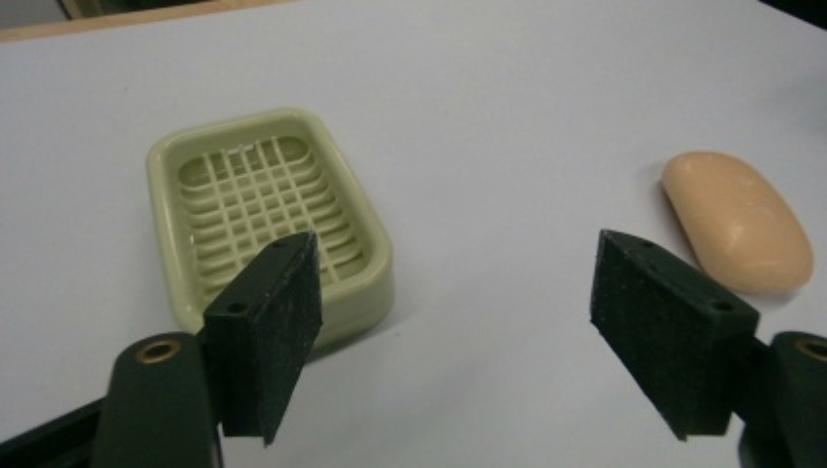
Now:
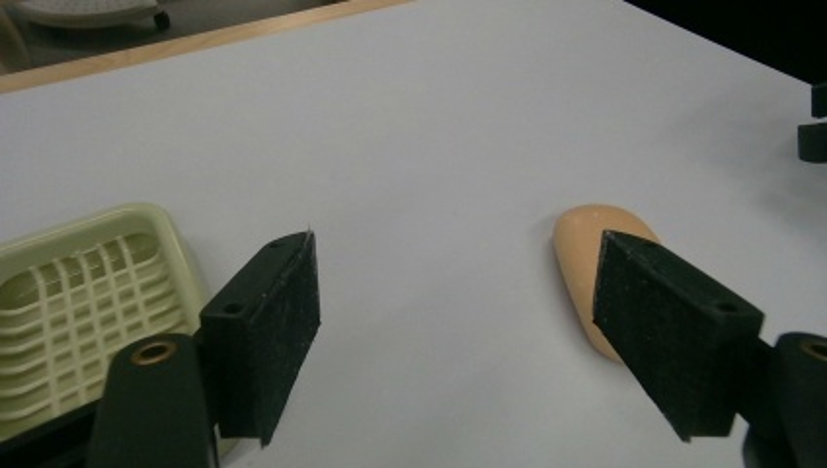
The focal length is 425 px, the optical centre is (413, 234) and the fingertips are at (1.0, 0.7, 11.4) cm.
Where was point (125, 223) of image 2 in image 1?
[281, 125]
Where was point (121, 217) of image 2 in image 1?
[278, 119]
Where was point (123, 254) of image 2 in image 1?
[276, 153]
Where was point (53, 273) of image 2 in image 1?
[221, 162]
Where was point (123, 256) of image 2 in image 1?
[276, 155]
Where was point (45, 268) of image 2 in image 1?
[214, 156]
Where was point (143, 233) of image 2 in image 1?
[295, 136]
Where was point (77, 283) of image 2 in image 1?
[238, 173]
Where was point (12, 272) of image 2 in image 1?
[188, 156]
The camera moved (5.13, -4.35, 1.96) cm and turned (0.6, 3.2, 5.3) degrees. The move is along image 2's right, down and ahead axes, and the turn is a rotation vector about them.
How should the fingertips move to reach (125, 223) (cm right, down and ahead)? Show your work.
Match in image 1: (281, 125)
Lens distortion: small
With the camera's turn undone = (281, 125) rotated by (-0.6, -3.2, -5.3) degrees = (245, 142)
Parallax in x = 245 − 125 = 120 px
Pixels from centre = 245 − 413 = -168 px
Depth = (focal length × move right − pixels from centre × move ahead) / parallax = (425 × 5.13 − (-168) × 1.96) / 120 = (2180.25 − (-329.28)) / 120 = 2509.53 / 120 = 20.9 cm
Right of the camera = (x − centre x) × depth / focal length = (125 − 413) × 20.9 / 425 = -14.2 cm
Down from the camera = (y − centre y) × depth / focal length = (223 − 234) × 20.9 / 425 = -0.5 cm
From the fingertips = (right, down, depth) − fingertips = (-14.2, -0.5, 20.9) − (1.0, 0.7, 11.4) = (-15.2, -1.2, 9.5) cm
Between the fingers? no
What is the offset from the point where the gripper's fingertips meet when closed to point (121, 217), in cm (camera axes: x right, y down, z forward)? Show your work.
Match in image 1: (278, 119)
Lens distortion: small
With the camera's turn undone = (278, 119) rotated by (-0.6, -3.2, -5.3) degrees = (242, 136)
Parallax in x = 242 − 121 = 121 px
Pixels from centre = 242 − 413 = -171 px
Depth = (focal length × move right − pixels from centre × move ahead) / parallax = (425 × 5.13 − (-171) × 1.96) / 121 = (2180.25 − (-335.16)) / 121 = 2515.41 / 121 = 20.8 cm
Right of the camera = (x − centre x) × depth / focal length = (121 − 413) × 20.8 / 425 = -14.3 cm
Down from the camera = (y − centre y) × depth / focal length = (217 − 234) × 20.8 / 425 = -0.8 cm
From the fingertips = (right, down, depth) − fingertips = (-14.3, -0.8, 20.8) − (1.0, 0.7, 11.4) = (-15.3, -1.5, 9.4) cm
Between the fingers? no
